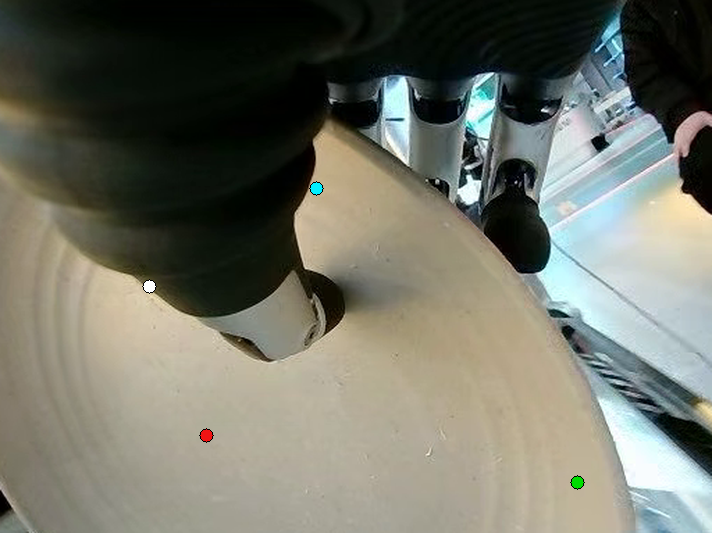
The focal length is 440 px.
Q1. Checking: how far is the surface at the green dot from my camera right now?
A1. 9.9 cm

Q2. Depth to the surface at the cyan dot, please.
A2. 10.6 cm

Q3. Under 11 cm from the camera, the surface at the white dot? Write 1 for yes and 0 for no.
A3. 1

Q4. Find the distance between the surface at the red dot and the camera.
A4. 16.3 cm

